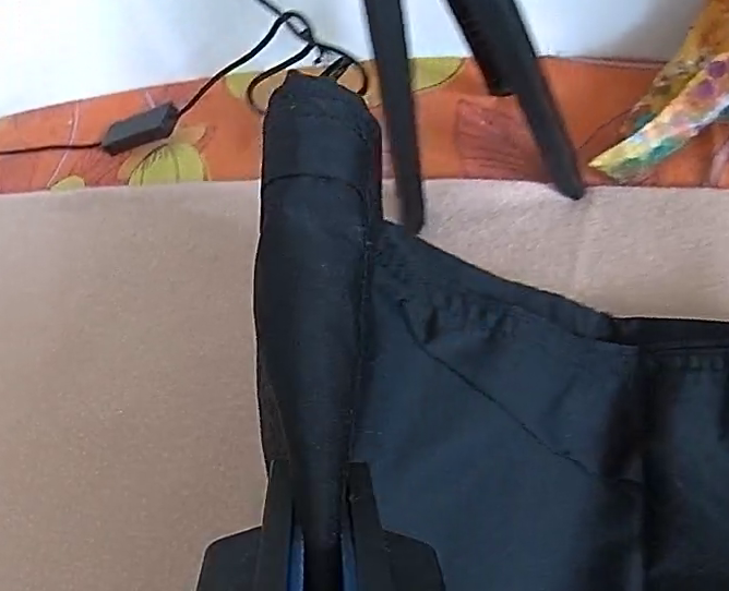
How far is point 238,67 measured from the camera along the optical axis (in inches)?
16.90

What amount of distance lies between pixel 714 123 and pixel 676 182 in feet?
0.14

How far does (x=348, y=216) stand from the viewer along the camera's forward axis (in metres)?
0.13

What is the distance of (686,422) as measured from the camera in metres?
0.20

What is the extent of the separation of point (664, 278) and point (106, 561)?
10.23 inches

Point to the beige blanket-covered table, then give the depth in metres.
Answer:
[86, 322], 0.347 metres

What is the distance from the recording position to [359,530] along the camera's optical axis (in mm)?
89

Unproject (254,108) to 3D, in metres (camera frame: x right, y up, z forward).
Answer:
(-0.066, 0.115, 0.401)

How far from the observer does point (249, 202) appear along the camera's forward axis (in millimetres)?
352

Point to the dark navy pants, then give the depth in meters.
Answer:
(686,474), 0.193 meters

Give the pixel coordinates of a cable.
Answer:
(239,60)

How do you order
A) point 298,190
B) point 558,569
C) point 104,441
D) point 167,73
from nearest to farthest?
point 298,190
point 558,569
point 104,441
point 167,73

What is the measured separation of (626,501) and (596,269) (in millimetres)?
100

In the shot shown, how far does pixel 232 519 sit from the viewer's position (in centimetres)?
25.4

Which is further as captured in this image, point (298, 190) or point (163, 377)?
point (163, 377)

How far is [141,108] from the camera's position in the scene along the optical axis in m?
0.46

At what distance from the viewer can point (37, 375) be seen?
338mm

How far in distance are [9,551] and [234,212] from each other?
0.692ft

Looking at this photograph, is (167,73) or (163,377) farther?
(167,73)

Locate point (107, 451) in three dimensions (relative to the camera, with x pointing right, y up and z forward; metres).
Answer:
(-0.119, -0.073, 0.292)
